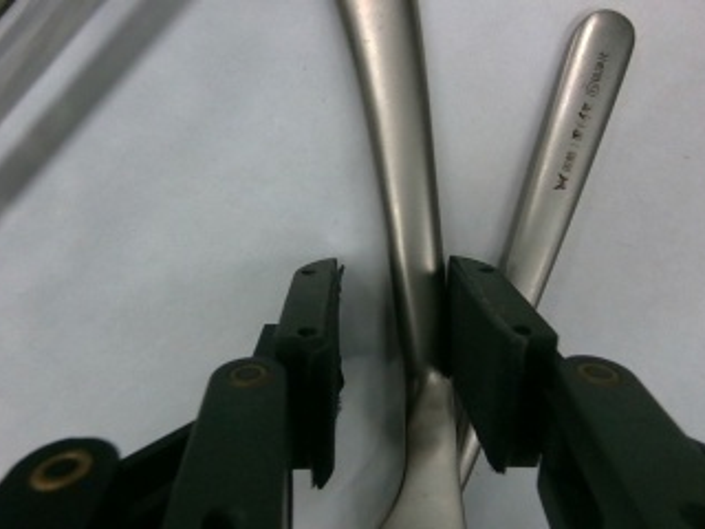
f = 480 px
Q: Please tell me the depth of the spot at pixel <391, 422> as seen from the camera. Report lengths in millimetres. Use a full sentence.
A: From the viewpoint of this photo, the spot at pixel <391, 422> is 114 millimeters away.
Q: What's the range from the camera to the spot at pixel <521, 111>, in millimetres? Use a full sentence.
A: The z-distance from the camera to the spot at pixel <521, 111> is 104 millimeters.
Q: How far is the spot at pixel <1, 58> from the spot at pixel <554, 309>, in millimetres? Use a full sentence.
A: A straight line from the spot at pixel <1, 58> to the spot at pixel <554, 309> would be 133 millimeters long.
